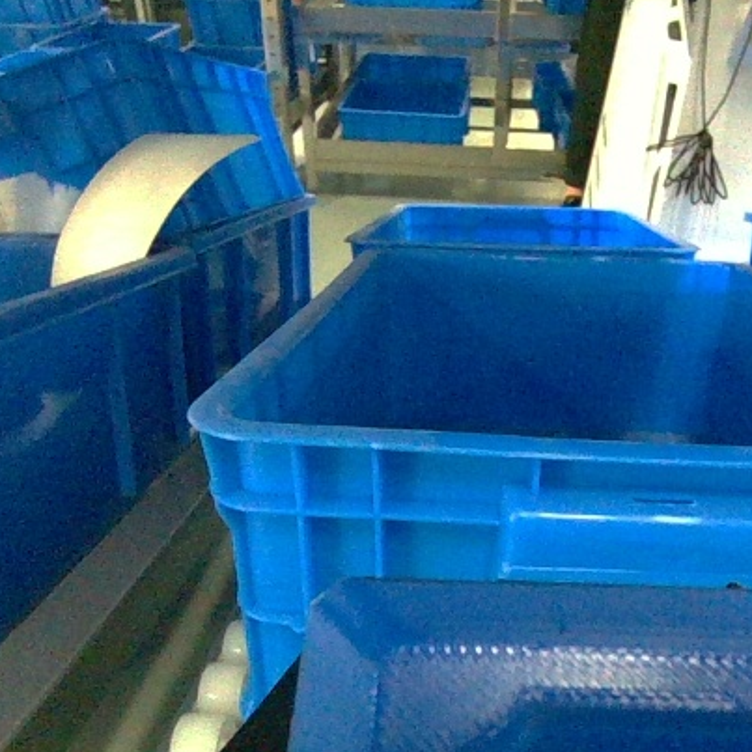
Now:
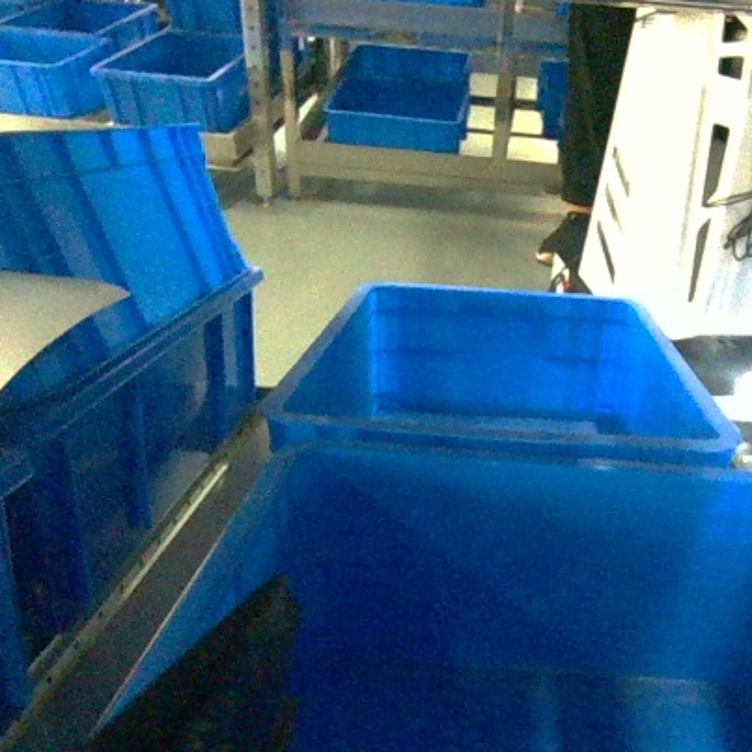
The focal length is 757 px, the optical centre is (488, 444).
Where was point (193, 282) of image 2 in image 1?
[270, 188]
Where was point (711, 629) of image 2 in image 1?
[686, 386]
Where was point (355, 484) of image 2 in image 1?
[421, 277]
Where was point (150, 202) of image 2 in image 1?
[240, 121]
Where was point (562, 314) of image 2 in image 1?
[564, 223]
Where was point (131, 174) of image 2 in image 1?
[228, 98]
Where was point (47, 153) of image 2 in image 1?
[180, 67]
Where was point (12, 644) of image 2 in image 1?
[182, 390]
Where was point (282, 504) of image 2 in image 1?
[375, 276]
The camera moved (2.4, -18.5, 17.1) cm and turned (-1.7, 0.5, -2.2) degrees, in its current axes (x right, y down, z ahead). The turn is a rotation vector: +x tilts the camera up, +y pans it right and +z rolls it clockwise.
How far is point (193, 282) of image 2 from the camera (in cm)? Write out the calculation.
In image 1: (270, 188)
Lens distortion: small
With the camera's turn undone = (270, 188) rotated by (1.7, -0.5, 2.2) degrees = (271, 154)
Parallax in y = 154 - 282 = -128 px
Pixels from centre = 154 - 444 = -290 px
Depth = (focal length * move down - pixels from centre * move ahead) / parallax = (757 * (-18.5) - (-290) * 17.1) / (-128) = (-14004.5 - (-4959)) / (-128) = -9045.5 / (-128) = 70.7 cm
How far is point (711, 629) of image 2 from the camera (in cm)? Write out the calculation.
In image 1: (686, 386)
Lens distortion: small
With the camera's turn undone = (686, 386) rotated by (1.7, -0.5, 2.2) degrees = (682, 371)
Parallax in y = 371 - 629 = -258 px
Pixels from centre = 371 - 444 = -73 px
Depth = (focal length * move down - pixels from centre * move ahead) / parallax = (757 * (-18.5) - (-73) * 17.1) / (-258) = (-14004.5 - (-1248.3)) / (-258) = -12756.2 / (-258) = 49.4 cm
